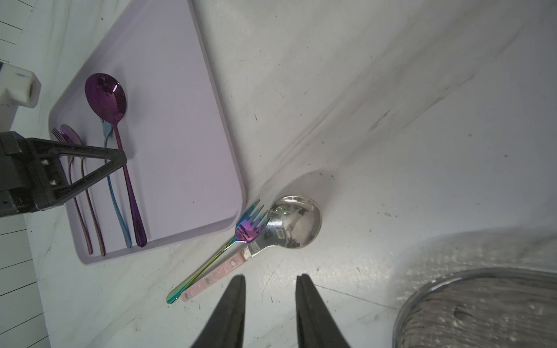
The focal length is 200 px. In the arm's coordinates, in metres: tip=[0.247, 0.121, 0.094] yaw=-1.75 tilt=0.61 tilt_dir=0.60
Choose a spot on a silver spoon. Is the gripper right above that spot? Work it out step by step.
Silver spoon: at (294, 223)
Spot straight below the gripper: (308, 242)
Error right in the image ≈ -0.010 m
Error up in the image ≈ 0.012 m
Image right, in the arm's axes = (cos(yaw), sin(yaw)) = (cos(-1.75), sin(-1.75)) = (-0.178, -0.984)
Image up, in the arm's axes = (-sin(yaw), cos(yaw)) = (0.984, -0.178)
Move = error right × image right + error up × image up = -0.010 × (-0.178, -0.984) + 0.012 × (0.984, -0.178) = (0.014, 0.008) m
Goal = tip + move = (0.247, 0.121) + (0.014, 0.008) = (0.261, 0.129) m
Length of the move = √(0.014² + 0.008²) = 0.016 m
Lined up (within 0.02 m)? 0.016 < 0.02, so yes
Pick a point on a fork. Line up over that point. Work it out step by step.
Fork: at (114, 197)
Spot straight below the gripper: (308, 242)
Error right in the image ≈ -0.302 m
Error up in the image ≈ 0.007 m
Image right, in the arm's axes = (cos(yaw), sin(yaw)) = (cos(-1.75), sin(-1.75)) = (-0.178, -0.984)
Image up, in the arm's axes = (-sin(yaw), cos(yaw)) = (0.984, -0.178)
Move = error right × image right + error up × image up = -0.302 × (-0.178, -0.984) + 0.007 × (0.984, -0.178) = (0.061, 0.296) m
Goal = tip + move = (0.247, 0.121) + (0.061, 0.296) = (0.308, 0.417) m
Length of the move = √(0.061² + 0.296²) = 0.302 m
Already lined up (within 0.02 m)? 0.302 ≥ 0.02, so no
